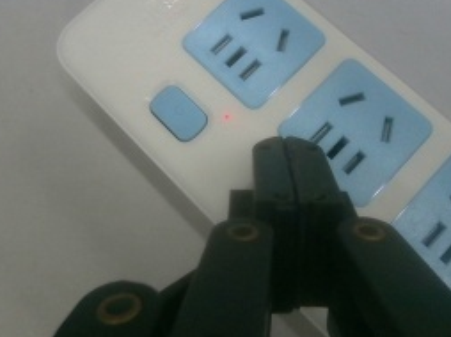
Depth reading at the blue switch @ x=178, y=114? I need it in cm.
11.8
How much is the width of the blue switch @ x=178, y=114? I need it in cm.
1.1
